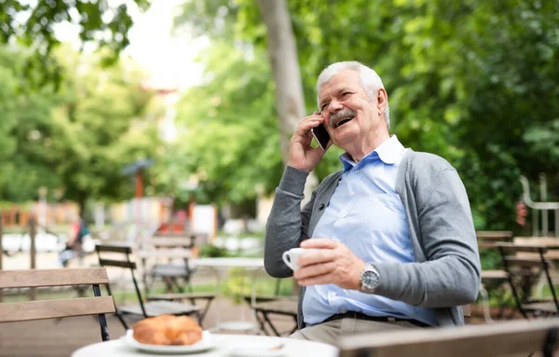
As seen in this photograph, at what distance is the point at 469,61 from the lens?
12422mm

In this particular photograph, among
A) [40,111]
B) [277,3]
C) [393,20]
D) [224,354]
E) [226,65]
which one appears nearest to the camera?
[224,354]

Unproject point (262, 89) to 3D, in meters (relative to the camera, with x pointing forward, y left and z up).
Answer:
(21.53, 0.52, 2.70)

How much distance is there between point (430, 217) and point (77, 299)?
1336 millimetres

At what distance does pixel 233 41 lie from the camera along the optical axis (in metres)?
23.3

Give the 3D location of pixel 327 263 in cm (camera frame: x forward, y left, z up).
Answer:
(209, -14, -25)

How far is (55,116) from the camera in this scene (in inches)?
1439

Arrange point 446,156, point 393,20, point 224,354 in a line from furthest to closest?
point 393,20 > point 446,156 > point 224,354

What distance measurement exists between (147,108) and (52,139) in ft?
17.5

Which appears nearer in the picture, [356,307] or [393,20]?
[356,307]

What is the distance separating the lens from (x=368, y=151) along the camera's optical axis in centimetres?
287

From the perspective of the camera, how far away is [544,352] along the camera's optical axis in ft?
5.25

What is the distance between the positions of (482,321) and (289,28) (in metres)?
4.05

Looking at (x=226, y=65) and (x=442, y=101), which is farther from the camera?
(x=226, y=65)

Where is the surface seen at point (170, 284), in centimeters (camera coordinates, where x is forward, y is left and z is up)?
(845, 130, -126)

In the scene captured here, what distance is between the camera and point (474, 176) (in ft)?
34.1

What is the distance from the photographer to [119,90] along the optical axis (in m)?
37.8

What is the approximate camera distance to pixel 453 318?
2408mm

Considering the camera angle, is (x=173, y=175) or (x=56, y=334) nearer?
(x=56, y=334)

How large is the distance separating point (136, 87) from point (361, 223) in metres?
37.9

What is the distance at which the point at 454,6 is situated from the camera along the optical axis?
11000mm

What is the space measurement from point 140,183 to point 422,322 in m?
17.8

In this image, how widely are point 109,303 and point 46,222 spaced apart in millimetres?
46775
